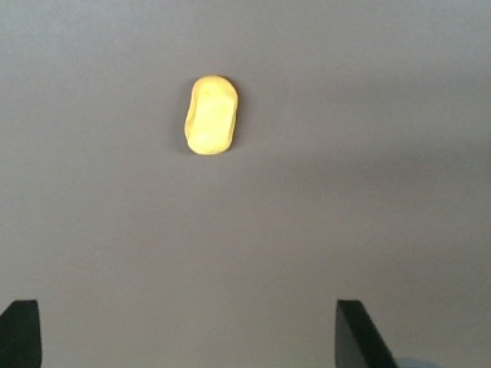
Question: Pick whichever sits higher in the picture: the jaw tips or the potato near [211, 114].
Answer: The potato near [211, 114]

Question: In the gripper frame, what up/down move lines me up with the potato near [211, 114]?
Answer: 2.3 in up

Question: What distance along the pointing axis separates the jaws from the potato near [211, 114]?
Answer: 16.6 in

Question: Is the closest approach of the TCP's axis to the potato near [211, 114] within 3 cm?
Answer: No

